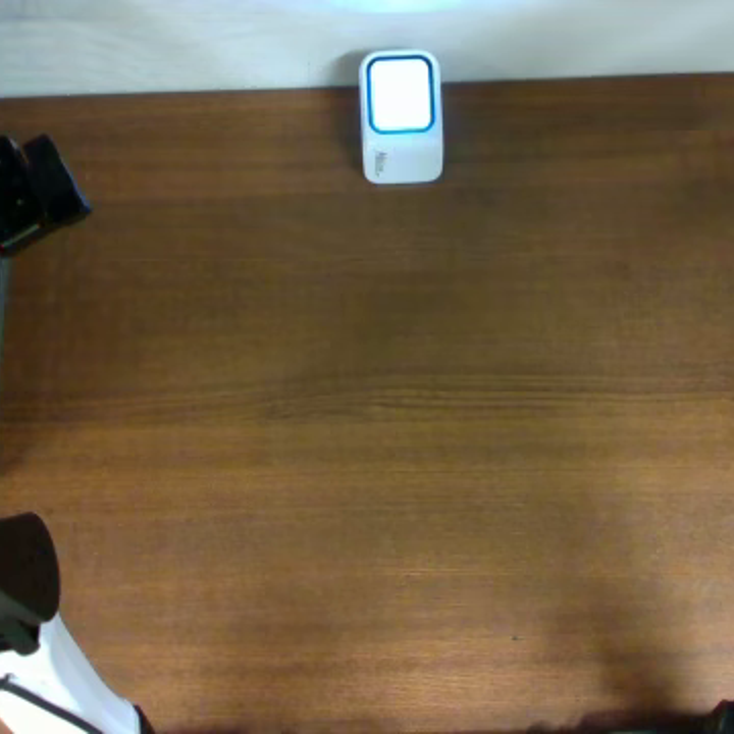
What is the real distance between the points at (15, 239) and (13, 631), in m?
0.27
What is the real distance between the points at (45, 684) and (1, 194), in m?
0.32
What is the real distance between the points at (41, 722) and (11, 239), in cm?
31.6
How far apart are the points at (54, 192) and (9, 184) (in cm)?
3.0
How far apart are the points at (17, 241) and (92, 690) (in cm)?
30.9
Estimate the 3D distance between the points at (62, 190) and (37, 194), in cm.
2.4
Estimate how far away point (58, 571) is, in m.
0.55
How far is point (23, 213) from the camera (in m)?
0.62
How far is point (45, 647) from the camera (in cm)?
54.3
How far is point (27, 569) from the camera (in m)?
0.50
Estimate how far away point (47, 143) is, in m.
0.66
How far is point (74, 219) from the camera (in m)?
0.65
